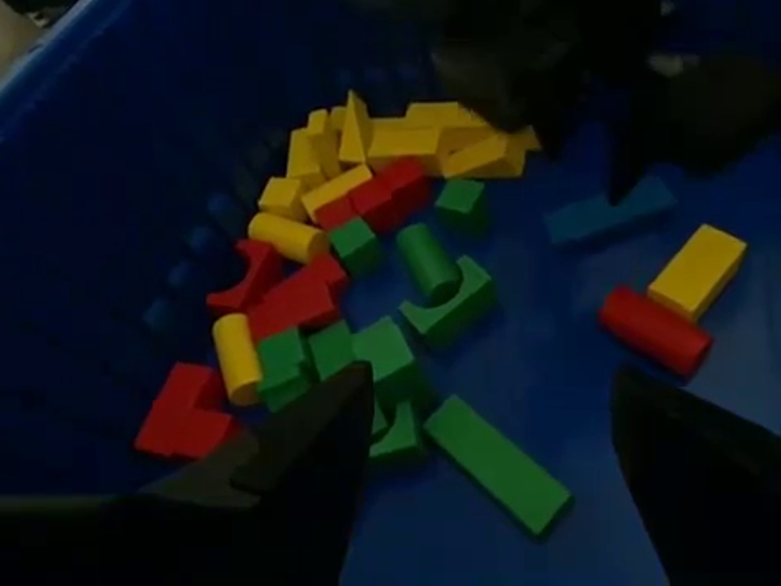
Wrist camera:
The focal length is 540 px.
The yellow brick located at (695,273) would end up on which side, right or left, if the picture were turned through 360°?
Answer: Right.
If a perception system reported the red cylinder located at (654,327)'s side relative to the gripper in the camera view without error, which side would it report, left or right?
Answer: Right.
